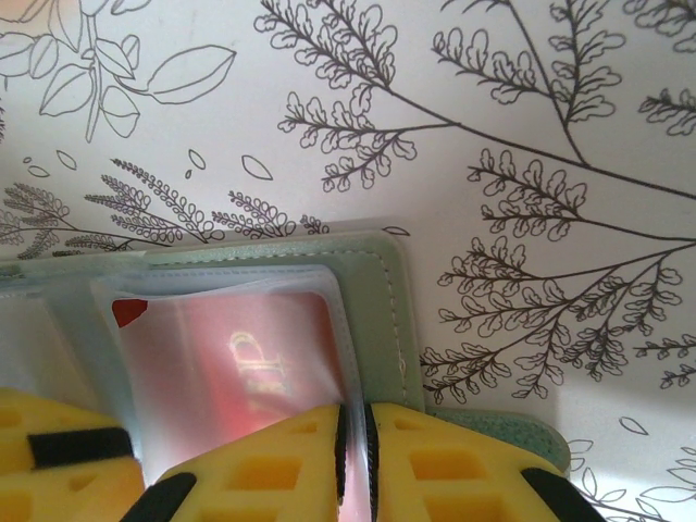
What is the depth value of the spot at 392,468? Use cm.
Its depth is about 6.3 centimetres.
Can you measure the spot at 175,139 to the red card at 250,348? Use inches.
Somewhere around 1.8 inches.
